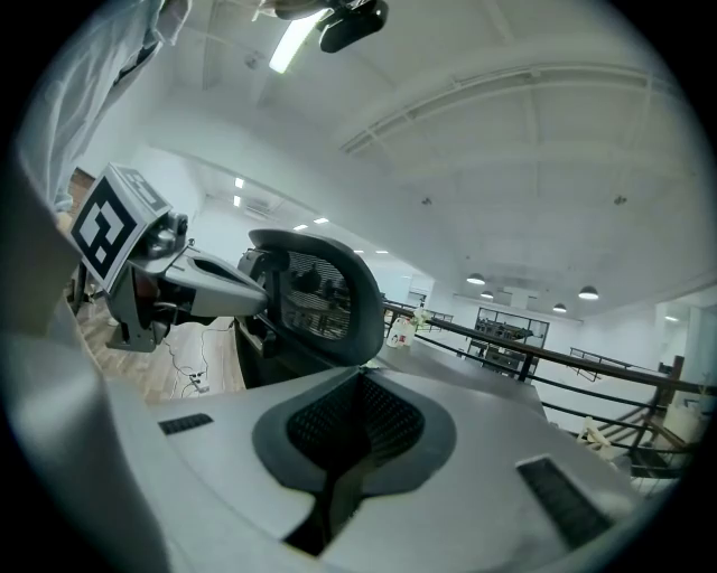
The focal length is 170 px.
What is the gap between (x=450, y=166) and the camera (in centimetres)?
213.8

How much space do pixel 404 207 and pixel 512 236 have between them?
2.448 metres

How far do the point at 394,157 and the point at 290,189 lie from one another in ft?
5.664

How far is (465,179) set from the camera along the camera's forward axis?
7.360 ft

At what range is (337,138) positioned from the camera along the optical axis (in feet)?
7.030

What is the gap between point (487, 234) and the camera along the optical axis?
315.0cm

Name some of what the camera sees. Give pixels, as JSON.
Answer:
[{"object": "backrest", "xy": [325, 303]}]

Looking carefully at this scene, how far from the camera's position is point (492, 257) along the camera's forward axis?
3.819 m

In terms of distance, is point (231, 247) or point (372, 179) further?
point (231, 247)

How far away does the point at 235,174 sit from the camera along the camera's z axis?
5.816 feet

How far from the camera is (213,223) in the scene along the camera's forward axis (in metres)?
4.319

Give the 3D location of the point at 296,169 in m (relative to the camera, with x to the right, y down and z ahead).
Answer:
(-0.951, -1.713, 2.152)

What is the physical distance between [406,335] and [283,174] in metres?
2.619

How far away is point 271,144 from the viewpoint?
6.043 feet

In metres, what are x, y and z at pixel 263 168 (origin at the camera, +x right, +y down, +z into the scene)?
(-1.351, -1.627, 1.910)

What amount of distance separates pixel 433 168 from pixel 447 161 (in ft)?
0.891

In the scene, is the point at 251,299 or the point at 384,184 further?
the point at 384,184

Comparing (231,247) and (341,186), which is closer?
(341,186)
